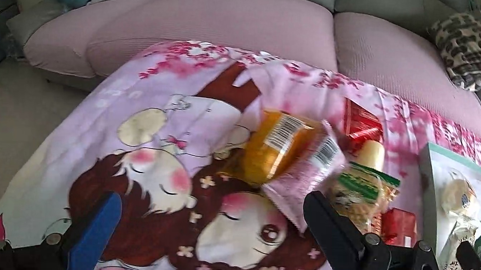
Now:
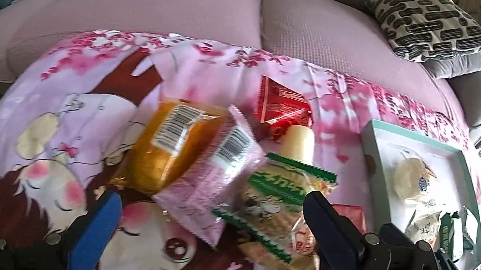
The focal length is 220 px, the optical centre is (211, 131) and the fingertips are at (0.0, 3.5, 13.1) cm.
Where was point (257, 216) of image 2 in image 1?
[344, 205]
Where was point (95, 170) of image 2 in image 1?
[203, 162]
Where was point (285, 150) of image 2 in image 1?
[361, 160]
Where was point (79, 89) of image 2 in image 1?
[183, 92]
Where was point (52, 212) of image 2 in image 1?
[155, 194]
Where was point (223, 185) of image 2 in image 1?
[317, 181]
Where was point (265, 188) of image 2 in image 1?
[350, 185]
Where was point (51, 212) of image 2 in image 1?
[155, 194]
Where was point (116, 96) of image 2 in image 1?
[222, 101]
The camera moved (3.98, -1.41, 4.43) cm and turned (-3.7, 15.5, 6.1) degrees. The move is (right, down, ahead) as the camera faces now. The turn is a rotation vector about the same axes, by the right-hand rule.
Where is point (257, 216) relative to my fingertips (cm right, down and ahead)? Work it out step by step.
Match in image 1: (344, 205)
Lens distortion: too large to triangulate
Estimated depth ≈ 12.7 cm
Right of the camera ≈ 2.9 cm
Down from the camera ≈ 5.3 cm
Offset = (right, down, depth) - fingertips = (2.9, 5.3, 12.7) - (0.0, 3.5, 13.1) = (2.9, 1.8, -0.4) cm
Between the fingers? maybe
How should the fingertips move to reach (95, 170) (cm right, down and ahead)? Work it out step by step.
Match in image 1: (203, 162)
Lens distortion: too large to triangulate
Estimated depth ≈ 18.4 cm
Right of the camera ≈ -10.8 cm
Down from the camera ≈ 3.7 cm
Offset = (right, down, depth) - fingertips = (-10.8, 3.7, 18.4) - (0.0, 3.5, 13.1) = (-10.8, 0.2, 5.3) cm
Between the fingers? no
